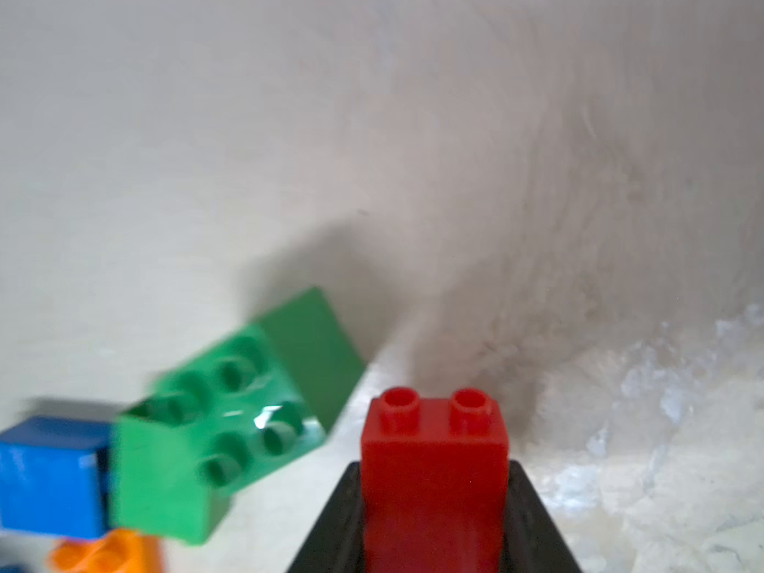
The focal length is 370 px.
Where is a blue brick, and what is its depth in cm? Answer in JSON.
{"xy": [50, 457], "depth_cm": 12.0}
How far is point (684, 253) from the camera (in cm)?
11.2
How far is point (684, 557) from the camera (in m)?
0.13
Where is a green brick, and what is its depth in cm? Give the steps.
Location: (239, 411)
Edge pixels: (182, 366), (270, 472)
Size in the image = √((270 - 182)² + (472 - 366)²) = 138 px
Physical size ≈ 3.2 cm
Distance = focal length · physical size / size in the image = 370 · 3.2 / 138 = 8.6 cm
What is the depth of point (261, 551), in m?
0.14
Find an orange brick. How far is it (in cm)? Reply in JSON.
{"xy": [112, 568], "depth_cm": 13.2}
